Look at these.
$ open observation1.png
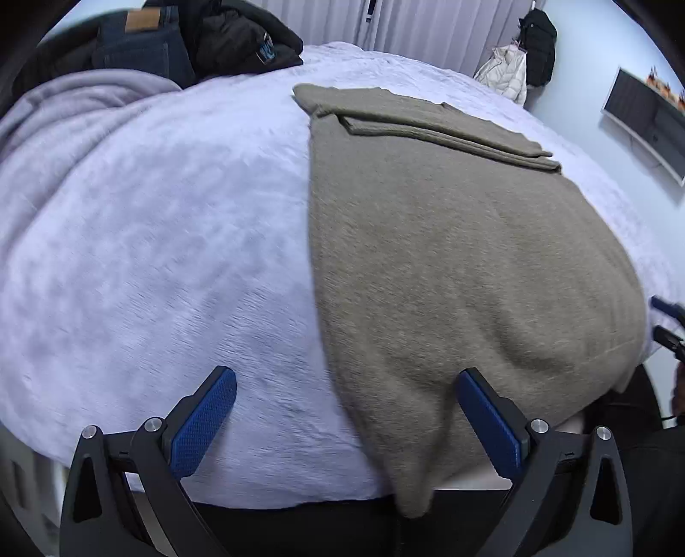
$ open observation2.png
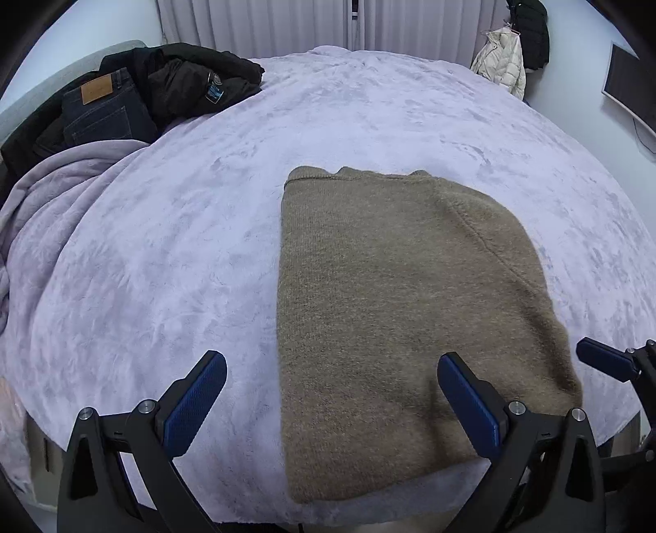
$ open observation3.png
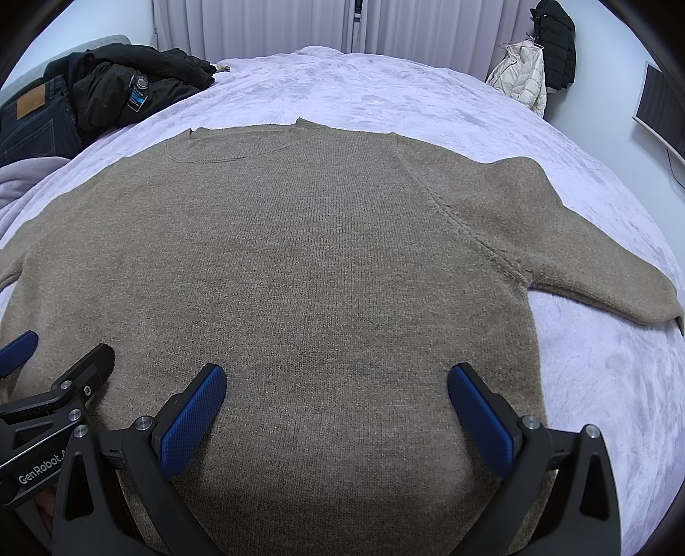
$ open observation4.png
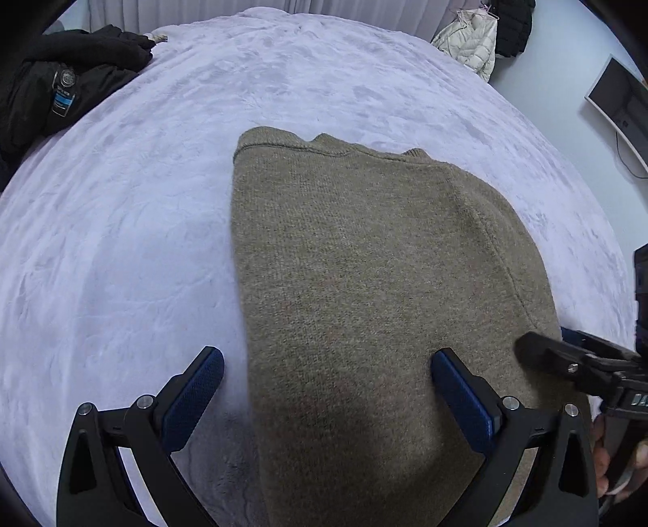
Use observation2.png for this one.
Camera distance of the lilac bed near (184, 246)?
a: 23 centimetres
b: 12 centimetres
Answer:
a
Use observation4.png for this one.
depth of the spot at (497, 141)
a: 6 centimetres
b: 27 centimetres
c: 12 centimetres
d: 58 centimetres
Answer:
b
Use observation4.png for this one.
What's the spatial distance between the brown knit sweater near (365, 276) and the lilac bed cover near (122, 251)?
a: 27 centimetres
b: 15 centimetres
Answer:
b
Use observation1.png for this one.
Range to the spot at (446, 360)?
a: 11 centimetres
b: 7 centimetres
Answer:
a
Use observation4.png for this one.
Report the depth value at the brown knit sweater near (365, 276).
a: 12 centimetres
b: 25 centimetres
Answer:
a
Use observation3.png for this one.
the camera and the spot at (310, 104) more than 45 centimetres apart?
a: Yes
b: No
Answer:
b
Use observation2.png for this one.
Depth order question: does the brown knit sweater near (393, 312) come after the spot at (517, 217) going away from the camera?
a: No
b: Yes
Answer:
a
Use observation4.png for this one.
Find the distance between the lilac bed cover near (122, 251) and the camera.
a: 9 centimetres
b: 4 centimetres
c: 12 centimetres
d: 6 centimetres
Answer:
c
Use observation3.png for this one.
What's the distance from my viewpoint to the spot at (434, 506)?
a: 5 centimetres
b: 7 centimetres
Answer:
b
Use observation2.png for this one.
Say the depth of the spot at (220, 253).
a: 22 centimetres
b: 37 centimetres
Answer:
a
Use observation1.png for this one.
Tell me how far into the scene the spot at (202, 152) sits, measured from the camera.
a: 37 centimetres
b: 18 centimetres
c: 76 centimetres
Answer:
b
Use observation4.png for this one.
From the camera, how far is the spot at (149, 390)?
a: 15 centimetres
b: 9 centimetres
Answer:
b
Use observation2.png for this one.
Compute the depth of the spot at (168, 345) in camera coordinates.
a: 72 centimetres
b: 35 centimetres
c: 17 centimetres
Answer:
c
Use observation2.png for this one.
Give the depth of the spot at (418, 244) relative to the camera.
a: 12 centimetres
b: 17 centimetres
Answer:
b
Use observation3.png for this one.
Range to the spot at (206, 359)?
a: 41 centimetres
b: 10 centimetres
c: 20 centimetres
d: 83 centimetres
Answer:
b
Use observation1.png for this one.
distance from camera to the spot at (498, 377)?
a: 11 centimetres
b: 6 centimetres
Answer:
a
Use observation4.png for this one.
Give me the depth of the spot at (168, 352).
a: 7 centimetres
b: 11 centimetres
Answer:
b
